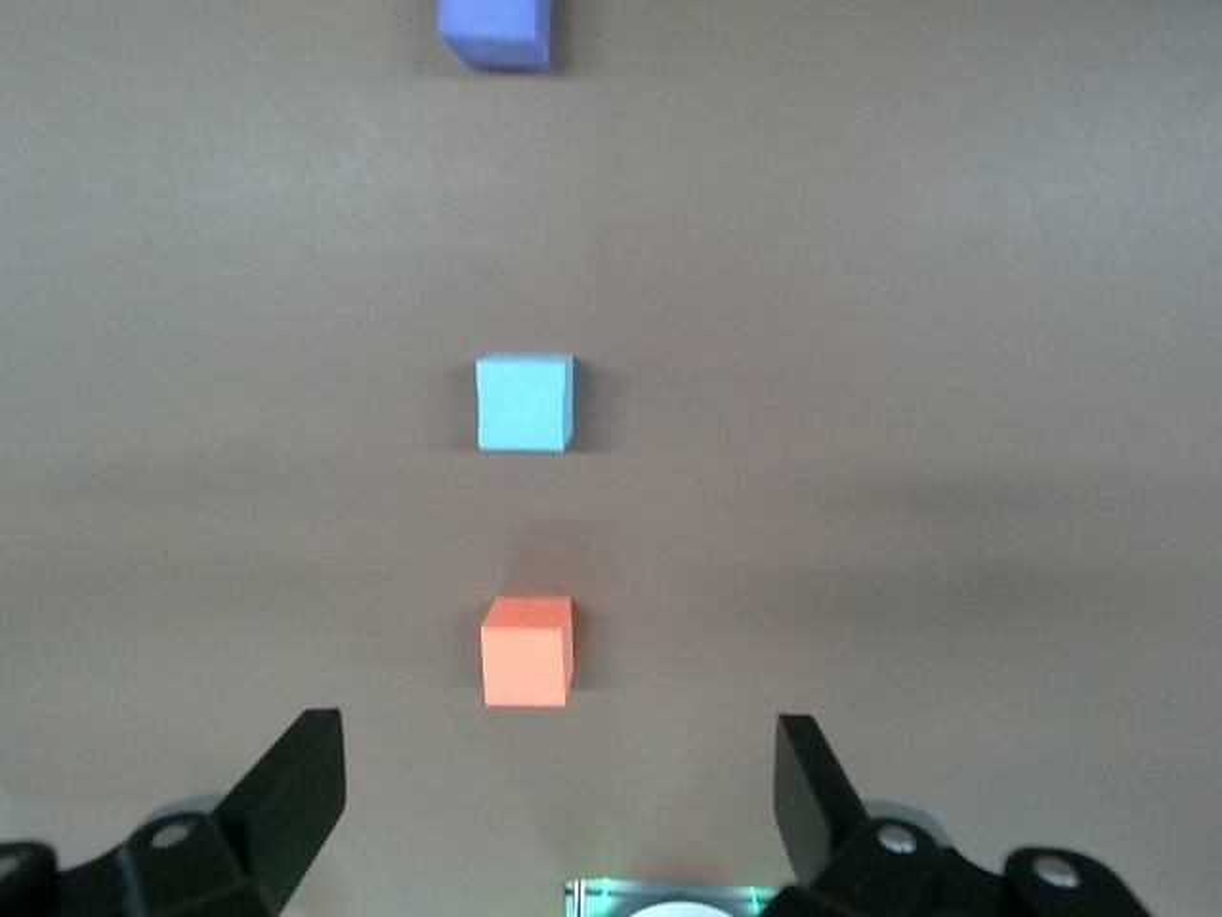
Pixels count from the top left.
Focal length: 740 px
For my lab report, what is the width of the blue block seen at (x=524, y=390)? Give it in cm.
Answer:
6.2cm wide.
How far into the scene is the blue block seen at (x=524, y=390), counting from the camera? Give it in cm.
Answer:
Roughly 49.3cm from the viewpoint.
